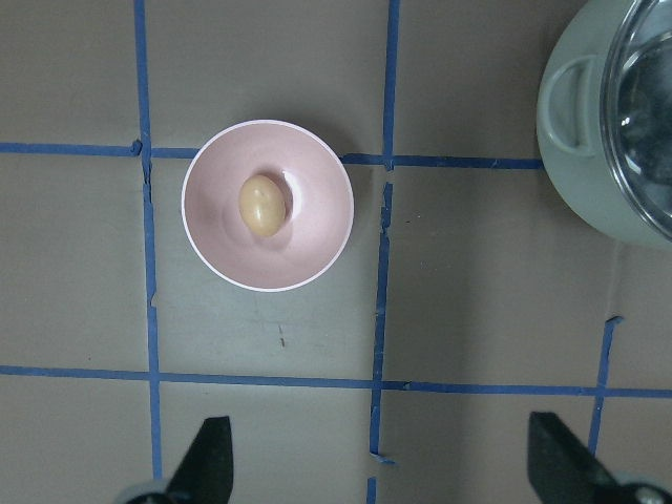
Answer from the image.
When carrying the pink bowl located at [276, 149] past obstacles, does the arm need more clearance than with the egg located at [259, 198]? Yes
On a crowded shelf, which would be harder to squeeze into a gap, the egg located at [259, 198] or the pink bowl located at [276, 149]? The pink bowl
Is the claim 'the pot located at [605, 93] is not on the right side of the photo' correct? No
